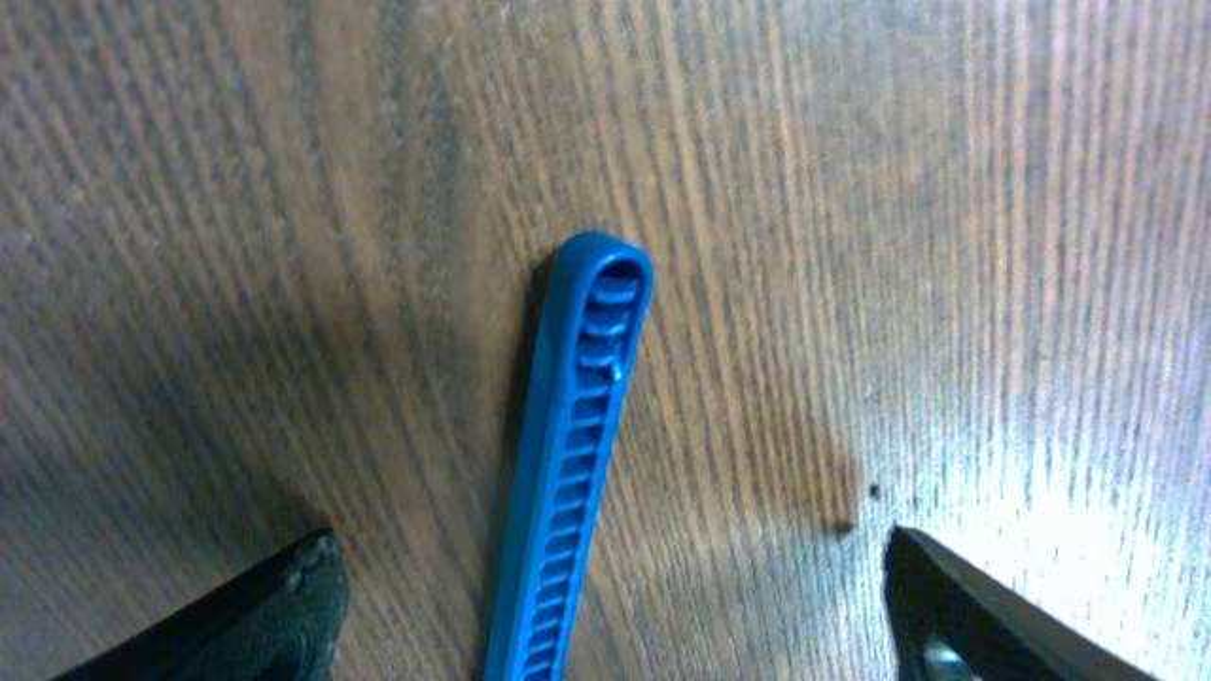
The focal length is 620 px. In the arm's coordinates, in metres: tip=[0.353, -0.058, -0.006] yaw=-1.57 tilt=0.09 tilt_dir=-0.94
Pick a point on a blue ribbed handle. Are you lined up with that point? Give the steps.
Blue ribbed handle: at (598, 290)
Going straight down, the gripper lands at: (598, 563)
Gap right in the image: about 0.000 m
Gap up in the image: about 0.046 m
Image right, in the arm's axes = (cos(yaw), sin(yaw)) = (cos(-1.57), sin(-1.57)) = (0.001, -1.000)
Image up, in the arm's axes = (-sin(yaw), cos(yaw)) = (1.000, 0.001)
Move = gap right * image right + gap up * image up = 0.000 * (0.001, -1.000) + 0.046 * (1.000, 0.001) = (0.046, 0.000) m
Target = tip + move = (0.353, -0.058) + (0.046, 0.000) = (0.399, -0.058) m
Length of the move = sqrt(0.046^2 + 0.000^2) = 0.046 m
Lined up (within 0.02 m)? 0.046 >= 0.02, so no
